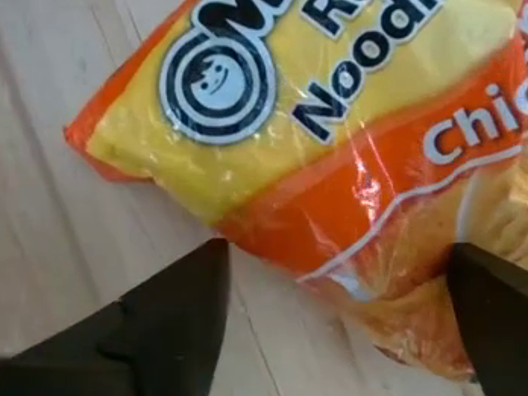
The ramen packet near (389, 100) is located 39 millimetres from the end effector's fingertips.
